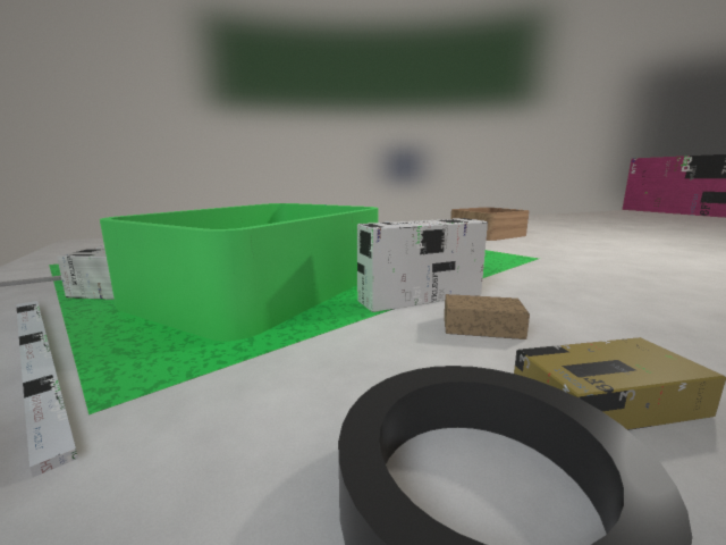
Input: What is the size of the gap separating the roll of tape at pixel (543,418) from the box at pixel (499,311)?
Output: roughly 3.5 in
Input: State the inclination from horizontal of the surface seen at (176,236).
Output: roughly 90 degrees
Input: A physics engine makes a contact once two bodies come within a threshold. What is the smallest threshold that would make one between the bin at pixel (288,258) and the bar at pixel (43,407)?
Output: roughly 1.9 in
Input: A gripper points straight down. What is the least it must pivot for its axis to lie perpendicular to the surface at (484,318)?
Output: roughly 90 degrees
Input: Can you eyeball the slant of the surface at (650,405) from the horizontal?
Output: roughly 90 degrees
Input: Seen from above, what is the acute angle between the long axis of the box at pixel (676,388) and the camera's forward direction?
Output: roughly 79 degrees
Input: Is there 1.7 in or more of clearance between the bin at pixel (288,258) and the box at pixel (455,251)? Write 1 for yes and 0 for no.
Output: 0
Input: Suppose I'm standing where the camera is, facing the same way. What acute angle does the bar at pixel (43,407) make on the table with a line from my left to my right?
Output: roughly 46 degrees
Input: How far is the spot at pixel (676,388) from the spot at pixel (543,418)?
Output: roughly 2.8 in
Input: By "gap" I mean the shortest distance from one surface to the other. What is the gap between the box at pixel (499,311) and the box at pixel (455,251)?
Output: roughly 1.3 in
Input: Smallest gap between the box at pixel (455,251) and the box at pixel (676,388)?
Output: roughly 5.2 in
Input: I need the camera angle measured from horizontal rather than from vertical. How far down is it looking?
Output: roughly 15 degrees
